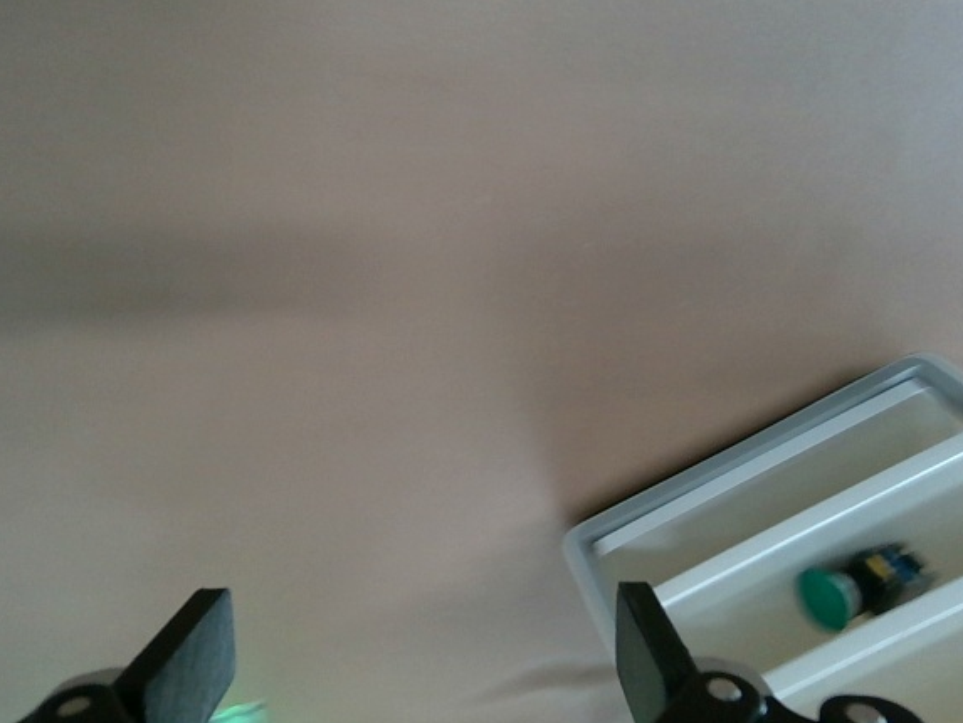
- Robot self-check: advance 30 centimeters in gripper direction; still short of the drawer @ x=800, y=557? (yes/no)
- no
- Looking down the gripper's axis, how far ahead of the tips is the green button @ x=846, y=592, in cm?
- Roughly 22.0 centimeters ahead of the tips.
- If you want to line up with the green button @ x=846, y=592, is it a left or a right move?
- I'd say right.
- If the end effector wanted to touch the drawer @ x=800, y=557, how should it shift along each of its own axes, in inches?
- The fingertips will meet the drawer @ x=800, y=557 after a gripper-frame move of 8.6 inches to the right, 3.5 inches down and 9.4 inches forward.
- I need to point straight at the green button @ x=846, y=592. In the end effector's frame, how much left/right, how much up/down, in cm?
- The gripper should go 23.9 centimeters to the right and 10.2 centimeters down.
